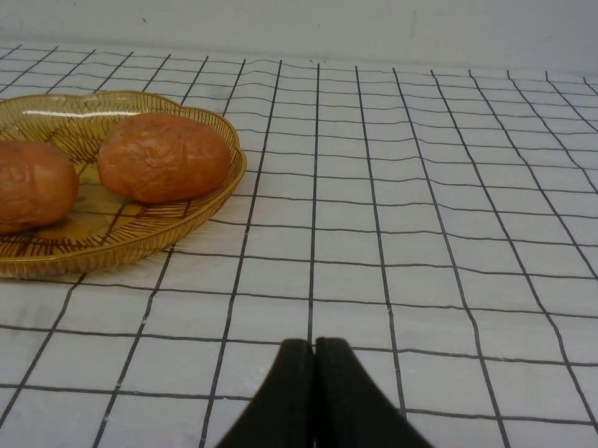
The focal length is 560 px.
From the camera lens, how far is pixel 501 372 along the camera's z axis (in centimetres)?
31.0

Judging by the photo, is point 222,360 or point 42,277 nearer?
point 222,360

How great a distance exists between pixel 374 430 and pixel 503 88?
0.684 metres

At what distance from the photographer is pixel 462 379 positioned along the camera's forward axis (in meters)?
0.304

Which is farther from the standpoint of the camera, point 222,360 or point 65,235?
point 65,235

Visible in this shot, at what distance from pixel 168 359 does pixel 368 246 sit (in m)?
0.165

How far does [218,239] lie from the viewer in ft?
1.313

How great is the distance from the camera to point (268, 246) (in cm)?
39.6

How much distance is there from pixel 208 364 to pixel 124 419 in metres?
0.051

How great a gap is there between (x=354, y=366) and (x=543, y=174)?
18.30 inches

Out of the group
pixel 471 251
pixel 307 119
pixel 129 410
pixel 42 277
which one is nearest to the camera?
pixel 129 410

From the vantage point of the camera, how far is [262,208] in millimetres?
438

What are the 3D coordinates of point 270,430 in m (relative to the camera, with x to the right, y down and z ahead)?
(-0.004, 0.030, 0.081)

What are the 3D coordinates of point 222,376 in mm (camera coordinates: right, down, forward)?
(-40, 80, 296)

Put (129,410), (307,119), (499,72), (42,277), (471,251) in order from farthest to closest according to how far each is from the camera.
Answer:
1. (499,72)
2. (307,119)
3. (471,251)
4. (42,277)
5. (129,410)

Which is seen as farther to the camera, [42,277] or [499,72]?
[499,72]

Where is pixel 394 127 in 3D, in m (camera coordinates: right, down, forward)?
(0.098, -0.098, 0.580)

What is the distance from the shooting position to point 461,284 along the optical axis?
1.220 ft

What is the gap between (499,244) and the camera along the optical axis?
1.362 ft

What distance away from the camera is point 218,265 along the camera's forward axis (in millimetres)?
375

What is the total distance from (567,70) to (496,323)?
1.749 feet

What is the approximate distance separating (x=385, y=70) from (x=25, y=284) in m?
0.528

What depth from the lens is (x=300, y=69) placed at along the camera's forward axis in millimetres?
716
